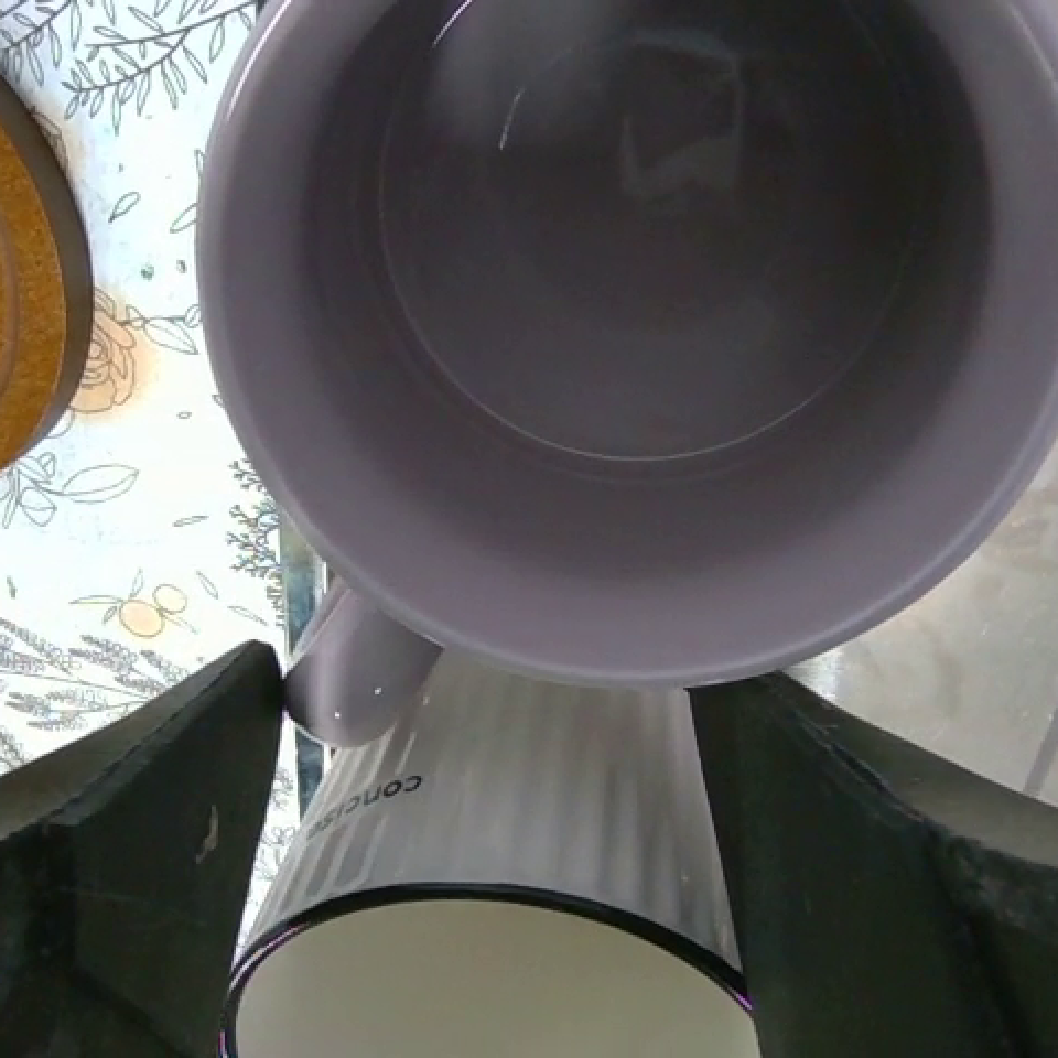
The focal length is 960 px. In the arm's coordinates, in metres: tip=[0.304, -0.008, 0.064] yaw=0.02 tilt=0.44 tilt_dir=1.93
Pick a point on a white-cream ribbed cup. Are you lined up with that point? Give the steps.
White-cream ribbed cup: pixel (492, 920)
Spot straight below the gripper: (486, 657)
Error right in the picture ≈ 0.008 m
Error up in the picture ≈ -0.009 m
Picture right, in the arm's axes = (cos(yaw), sin(yaw)) = (cos(0.02), sin(0.02)) = (1.000, 0.020)
Picture up, in the arm's axes = (-sin(yaw), cos(yaw)) = (-0.020, 1.000)
Move = error right × picture right + error up × picture up = 0.008 × (1.000, 0.020) + (-0.009) × (-0.020, 1.000) = (0.008, -0.009) m
Goal = tip + move = (0.304, -0.008) + (0.008, -0.009) = (0.312, -0.017) m
Length of the move = √(0.008² + (-0.009)²) = 0.012 m
Lined up (within 0.02 m)? 0.012 < 0.02, so yes
